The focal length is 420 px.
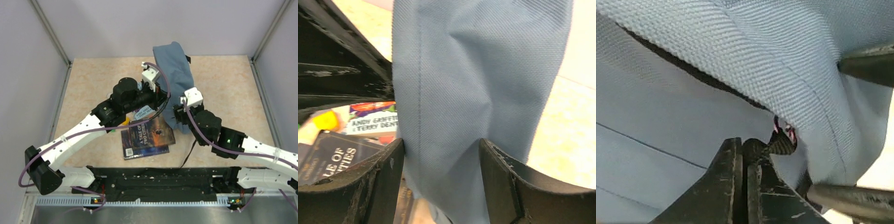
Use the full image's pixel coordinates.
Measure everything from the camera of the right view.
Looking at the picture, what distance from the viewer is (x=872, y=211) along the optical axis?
15.6 centimetres

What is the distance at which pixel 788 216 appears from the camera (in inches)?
3.26

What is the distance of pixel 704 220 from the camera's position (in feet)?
0.266

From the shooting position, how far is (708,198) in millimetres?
93

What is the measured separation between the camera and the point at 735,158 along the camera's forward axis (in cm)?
12.4

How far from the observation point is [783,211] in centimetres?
8.5
